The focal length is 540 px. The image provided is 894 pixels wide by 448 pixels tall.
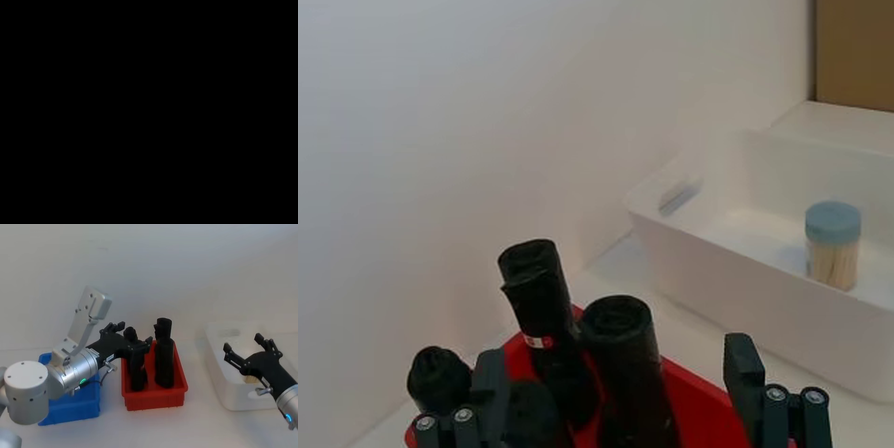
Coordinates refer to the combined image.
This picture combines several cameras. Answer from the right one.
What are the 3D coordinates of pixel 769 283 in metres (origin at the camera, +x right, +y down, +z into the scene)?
(0.141, 0.047, 0.440)

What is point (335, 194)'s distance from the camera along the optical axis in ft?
1.451

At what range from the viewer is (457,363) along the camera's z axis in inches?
14.14

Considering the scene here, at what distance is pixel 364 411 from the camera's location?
1.715ft

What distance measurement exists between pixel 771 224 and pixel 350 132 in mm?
472

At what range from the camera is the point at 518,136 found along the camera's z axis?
0.547 meters

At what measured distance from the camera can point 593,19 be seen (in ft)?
1.849

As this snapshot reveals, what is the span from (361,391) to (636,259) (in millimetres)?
328

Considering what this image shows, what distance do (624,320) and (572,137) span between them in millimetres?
297

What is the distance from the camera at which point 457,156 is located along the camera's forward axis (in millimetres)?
507

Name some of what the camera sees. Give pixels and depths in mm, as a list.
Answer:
- white box (795, 320): 444 mm

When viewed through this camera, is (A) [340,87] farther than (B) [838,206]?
No

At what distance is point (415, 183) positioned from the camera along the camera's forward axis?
0.487 m

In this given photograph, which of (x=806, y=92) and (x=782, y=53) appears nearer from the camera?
(x=782, y=53)

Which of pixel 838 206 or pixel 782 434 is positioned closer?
pixel 782 434

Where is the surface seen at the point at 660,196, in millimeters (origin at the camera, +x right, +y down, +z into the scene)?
(73, -32, 600)

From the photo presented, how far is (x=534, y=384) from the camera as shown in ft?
1.040

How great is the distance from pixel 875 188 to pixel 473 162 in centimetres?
40.7
